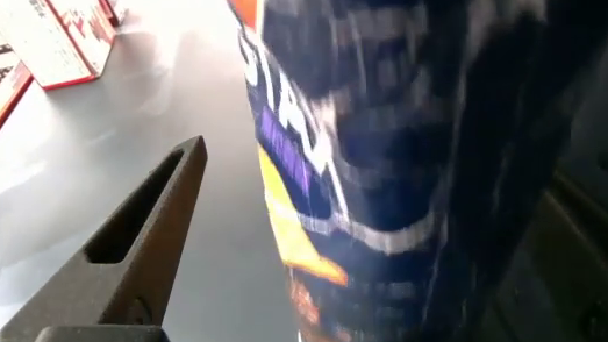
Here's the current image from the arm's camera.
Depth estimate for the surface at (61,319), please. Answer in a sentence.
The z-distance from the camera to the surface at (61,319) is 2.7 inches.
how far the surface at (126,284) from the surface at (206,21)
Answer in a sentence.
The surface at (126,284) and the surface at (206,21) sit about 15.0 inches from each other.
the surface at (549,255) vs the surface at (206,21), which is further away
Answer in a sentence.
Between the surface at (549,255) and the surface at (206,21), the object deeper in the scene is the surface at (206,21).
